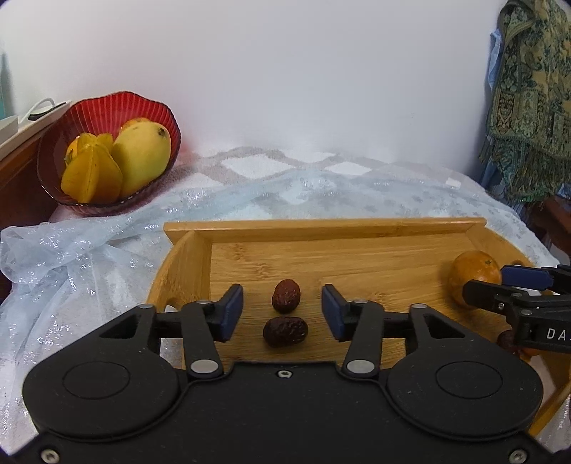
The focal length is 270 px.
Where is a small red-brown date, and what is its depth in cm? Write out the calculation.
Location: (282, 331)
Endpoints: (262, 334), (308, 327)
Size in the image = √((308 - 262)² + (334 - 327)²) = 47 px
Real size ≈ 3.0 cm
Depth = focal length × real size / size in the image = 270 × 3.0 / 47 = 17.2 cm
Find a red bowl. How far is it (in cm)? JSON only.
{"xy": [106, 113], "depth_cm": 33.3}
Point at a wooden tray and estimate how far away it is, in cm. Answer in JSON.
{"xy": [395, 263], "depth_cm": 23.7}
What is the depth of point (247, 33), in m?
0.367
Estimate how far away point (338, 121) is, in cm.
50.0
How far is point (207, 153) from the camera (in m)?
0.458
